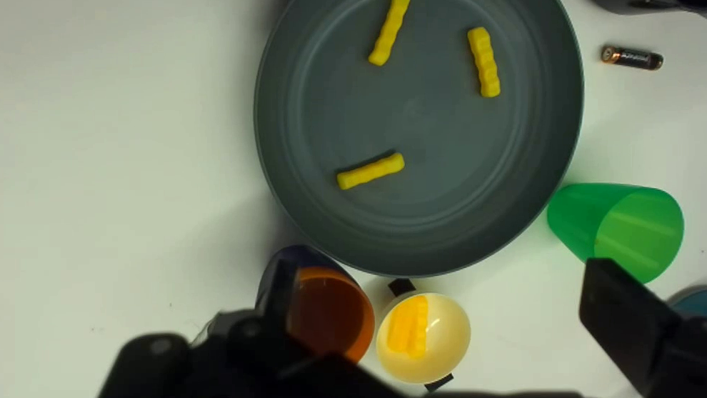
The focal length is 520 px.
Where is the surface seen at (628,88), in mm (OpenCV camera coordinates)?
(235, -94, 458)

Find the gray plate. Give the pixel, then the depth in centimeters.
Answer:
[428,114], 41.6 centimeters

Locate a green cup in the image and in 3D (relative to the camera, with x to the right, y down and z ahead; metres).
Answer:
(638, 232), at (0.232, 0.028, 0.435)

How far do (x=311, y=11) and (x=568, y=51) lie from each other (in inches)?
7.63

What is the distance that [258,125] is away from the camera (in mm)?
359

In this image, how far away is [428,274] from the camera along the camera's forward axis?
41.6 cm

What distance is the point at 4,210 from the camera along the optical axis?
0.363m

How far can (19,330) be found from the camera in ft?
1.266

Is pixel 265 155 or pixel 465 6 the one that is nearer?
pixel 265 155

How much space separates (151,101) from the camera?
36.9cm

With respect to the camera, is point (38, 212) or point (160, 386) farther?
point (38, 212)

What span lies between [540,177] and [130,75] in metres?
0.322

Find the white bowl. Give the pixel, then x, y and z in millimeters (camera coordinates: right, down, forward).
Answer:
[449, 332], at (82, 115, 451)

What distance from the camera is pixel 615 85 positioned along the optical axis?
454mm

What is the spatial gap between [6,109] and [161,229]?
129mm

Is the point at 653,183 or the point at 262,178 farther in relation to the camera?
the point at 653,183

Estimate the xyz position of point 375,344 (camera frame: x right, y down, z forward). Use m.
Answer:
(0.019, 0.128, 0.459)

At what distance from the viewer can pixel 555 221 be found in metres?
0.449

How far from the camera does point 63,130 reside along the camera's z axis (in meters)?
0.360

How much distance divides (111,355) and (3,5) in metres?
0.262

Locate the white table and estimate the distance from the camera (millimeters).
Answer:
[113, 200], 379 millimeters
